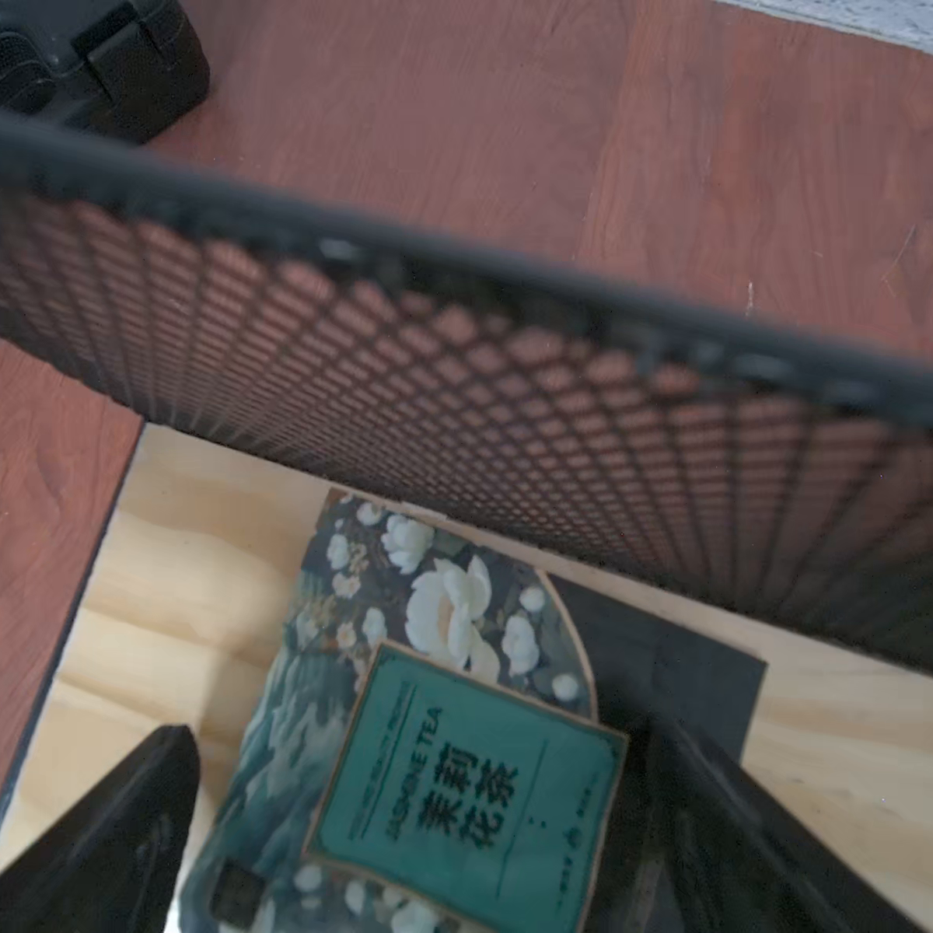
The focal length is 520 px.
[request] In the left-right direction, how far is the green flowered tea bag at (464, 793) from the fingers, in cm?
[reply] 0.5 cm to the right
